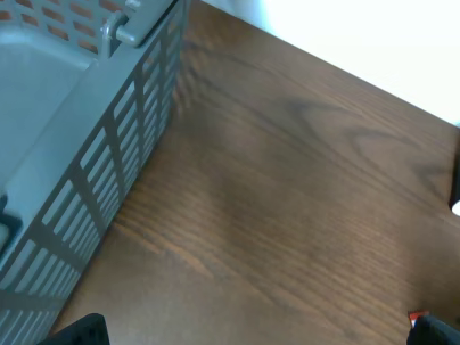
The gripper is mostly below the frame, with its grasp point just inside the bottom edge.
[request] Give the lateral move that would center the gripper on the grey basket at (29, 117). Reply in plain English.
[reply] Estimate: 253 millimetres left.
